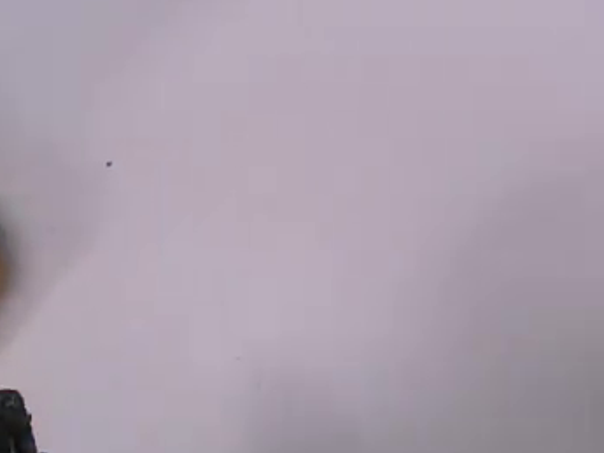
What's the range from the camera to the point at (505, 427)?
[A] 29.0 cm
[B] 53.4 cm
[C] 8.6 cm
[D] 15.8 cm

D

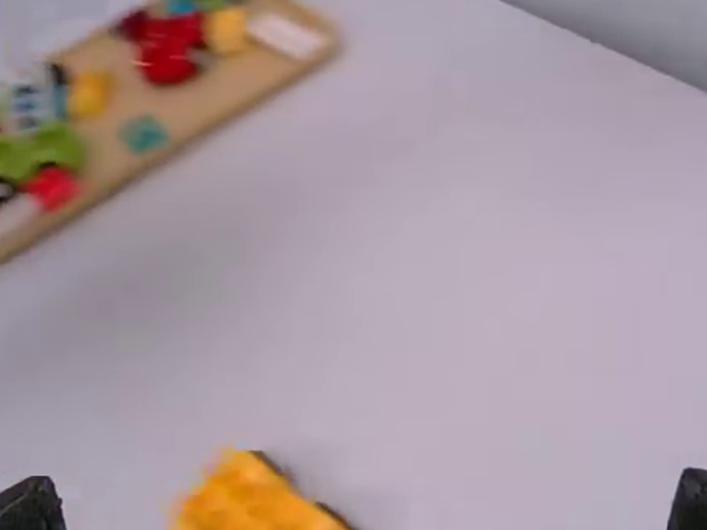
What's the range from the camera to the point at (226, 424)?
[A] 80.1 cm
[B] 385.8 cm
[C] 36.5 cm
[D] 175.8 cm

C

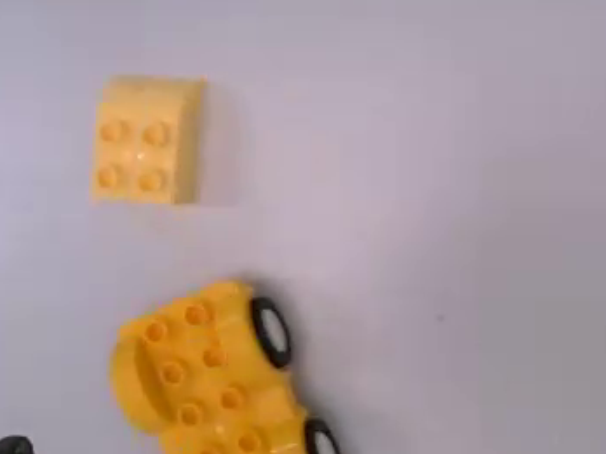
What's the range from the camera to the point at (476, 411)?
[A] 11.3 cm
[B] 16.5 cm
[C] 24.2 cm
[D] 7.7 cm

C

